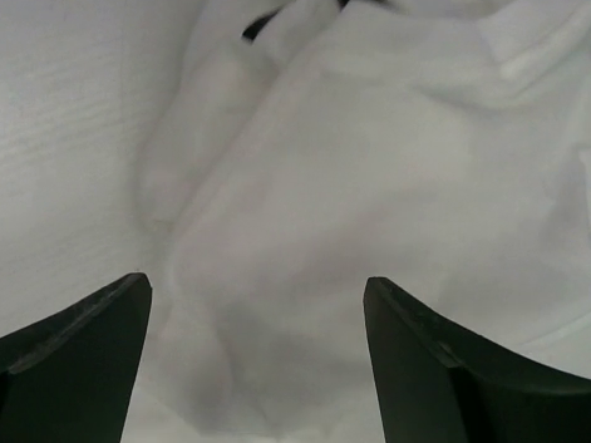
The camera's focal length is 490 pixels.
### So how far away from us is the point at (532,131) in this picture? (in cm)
22.1 cm

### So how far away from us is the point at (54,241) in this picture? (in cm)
23.0 cm

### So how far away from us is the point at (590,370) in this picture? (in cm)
28.7 cm

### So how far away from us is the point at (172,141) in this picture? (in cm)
21.6 cm

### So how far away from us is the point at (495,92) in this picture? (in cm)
21.0 cm

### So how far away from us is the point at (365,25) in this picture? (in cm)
19.6 cm

